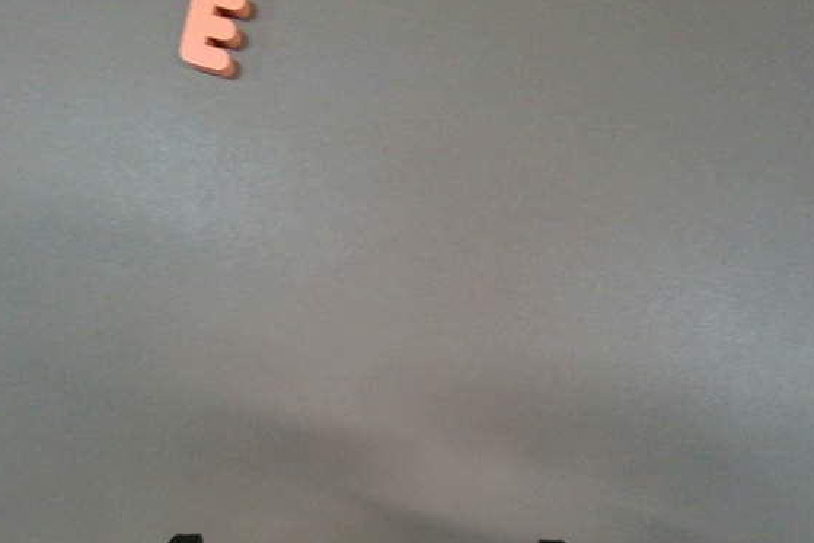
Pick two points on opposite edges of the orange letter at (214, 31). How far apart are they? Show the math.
Physical span ≈ 2.3 cm
Endpoints: (184, 24), (243, 39)
Apparent span = sqrt((243 - 184)^2 + (39 - 24)^2) = 61 px
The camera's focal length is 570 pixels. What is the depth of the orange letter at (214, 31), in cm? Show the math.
Distance = focal length * physical span / apparent span = 570 * 2.3 / 61 = 21.5 cm
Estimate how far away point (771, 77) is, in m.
0.22
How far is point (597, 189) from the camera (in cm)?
22.4
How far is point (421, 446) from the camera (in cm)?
23.7
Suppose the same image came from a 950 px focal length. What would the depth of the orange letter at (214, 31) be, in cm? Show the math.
Distance = focal length * physical span / apparent span = 950 * 2.3 / 61 = 35.8 cm
